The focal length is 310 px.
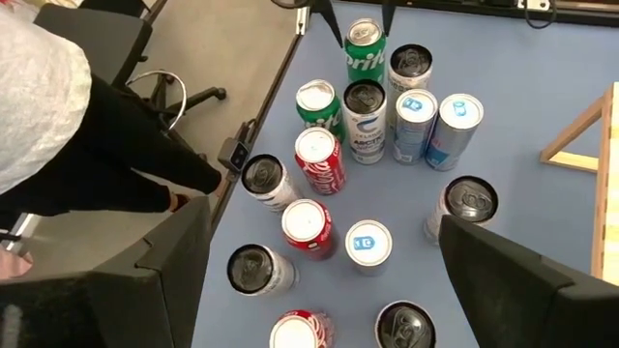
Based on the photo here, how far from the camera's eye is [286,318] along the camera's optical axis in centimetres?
34.7

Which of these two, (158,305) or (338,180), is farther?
(338,180)

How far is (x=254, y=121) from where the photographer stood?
23.96 inches

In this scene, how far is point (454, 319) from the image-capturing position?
422 mm

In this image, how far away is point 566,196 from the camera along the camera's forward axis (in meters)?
0.46

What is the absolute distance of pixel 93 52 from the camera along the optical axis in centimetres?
112.9

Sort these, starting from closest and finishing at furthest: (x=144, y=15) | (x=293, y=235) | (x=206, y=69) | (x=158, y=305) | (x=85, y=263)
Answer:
(x=158, y=305), (x=293, y=235), (x=85, y=263), (x=206, y=69), (x=144, y=15)

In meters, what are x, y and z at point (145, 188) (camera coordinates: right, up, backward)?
(-0.555, -0.041, -1.025)

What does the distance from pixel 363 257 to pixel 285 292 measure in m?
0.15

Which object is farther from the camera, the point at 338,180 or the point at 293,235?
the point at 338,180

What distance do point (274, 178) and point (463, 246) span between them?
0.31 metres

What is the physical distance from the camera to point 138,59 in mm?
1149

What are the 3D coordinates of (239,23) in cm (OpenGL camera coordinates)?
(-50.2, 101.5, -208.5)

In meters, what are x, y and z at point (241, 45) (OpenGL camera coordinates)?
(-0.468, 0.829, -1.997)

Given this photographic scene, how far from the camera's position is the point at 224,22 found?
211.5 cm

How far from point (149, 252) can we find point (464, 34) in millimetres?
691

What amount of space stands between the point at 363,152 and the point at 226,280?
0.30 m

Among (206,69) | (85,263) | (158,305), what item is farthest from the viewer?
(206,69)

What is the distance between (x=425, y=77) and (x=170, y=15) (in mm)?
2421

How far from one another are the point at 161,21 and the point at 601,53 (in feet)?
8.24

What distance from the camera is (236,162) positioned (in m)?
0.54

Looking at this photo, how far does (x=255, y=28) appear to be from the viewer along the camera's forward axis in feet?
6.69

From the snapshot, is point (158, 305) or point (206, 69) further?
point (206, 69)
